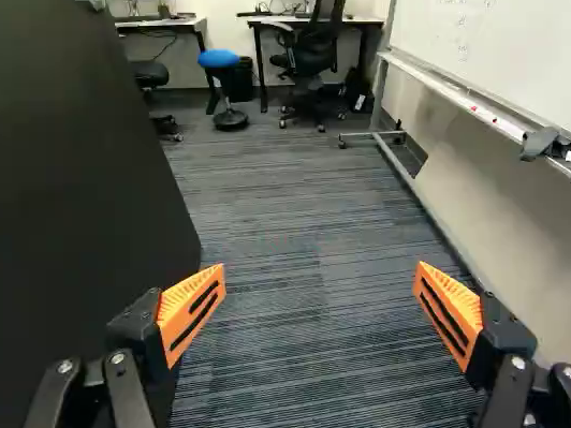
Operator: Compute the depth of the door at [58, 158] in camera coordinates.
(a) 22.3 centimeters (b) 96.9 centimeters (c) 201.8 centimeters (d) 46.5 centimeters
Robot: (d) 46.5 centimeters
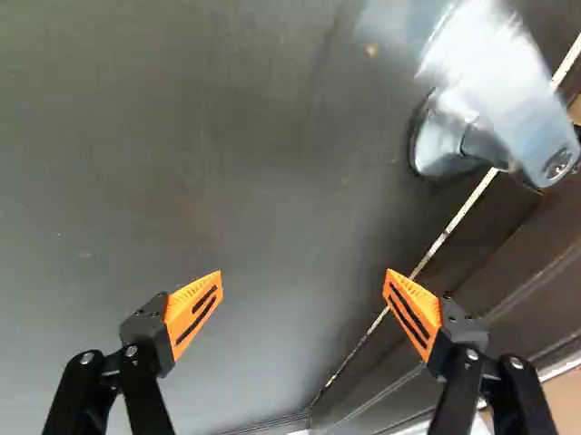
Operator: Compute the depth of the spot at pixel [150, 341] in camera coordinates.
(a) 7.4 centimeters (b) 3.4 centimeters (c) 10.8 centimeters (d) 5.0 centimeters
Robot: (c) 10.8 centimeters
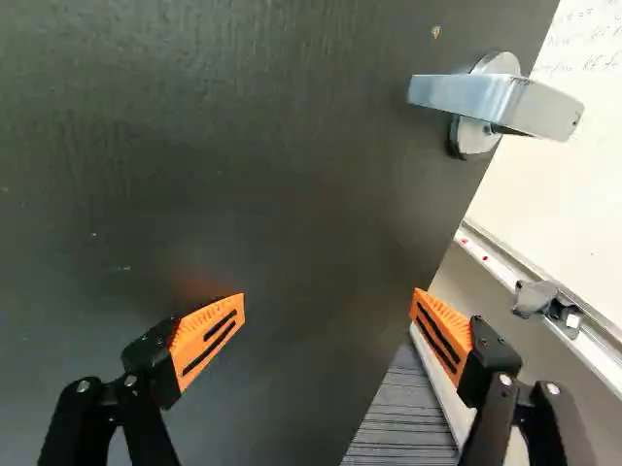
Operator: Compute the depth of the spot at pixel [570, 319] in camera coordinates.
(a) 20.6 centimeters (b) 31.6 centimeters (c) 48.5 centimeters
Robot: (c) 48.5 centimeters
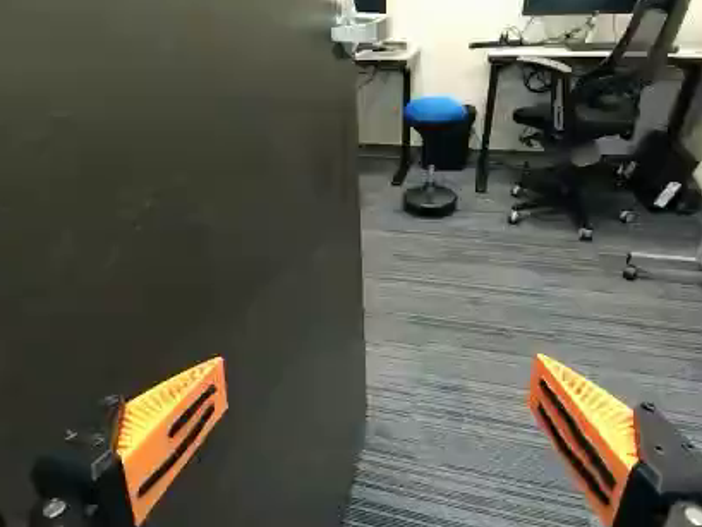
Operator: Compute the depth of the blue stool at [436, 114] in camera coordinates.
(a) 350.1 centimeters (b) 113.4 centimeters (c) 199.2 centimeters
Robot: (c) 199.2 centimeters
